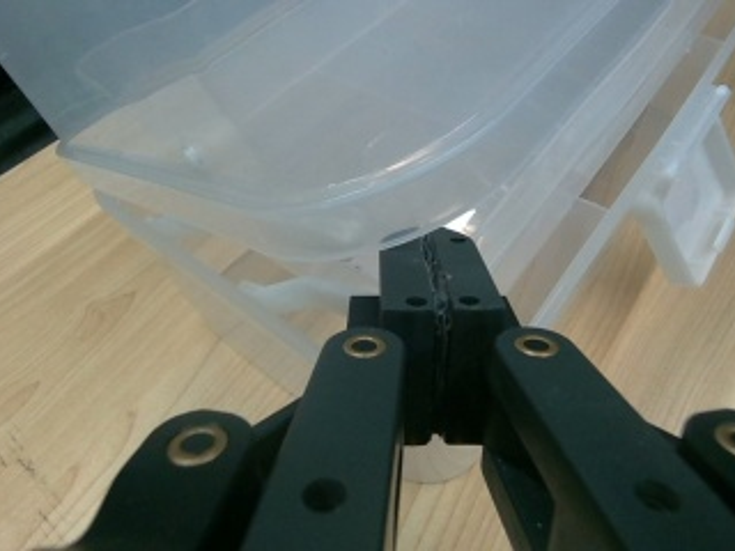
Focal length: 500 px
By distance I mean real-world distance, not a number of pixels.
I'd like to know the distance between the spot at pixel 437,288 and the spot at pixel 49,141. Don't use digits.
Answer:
one hundred seventy-nine centimetres
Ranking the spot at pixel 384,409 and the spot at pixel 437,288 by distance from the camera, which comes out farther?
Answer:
the spot at pixel 437,288
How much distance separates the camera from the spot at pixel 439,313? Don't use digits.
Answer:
nine centimetres
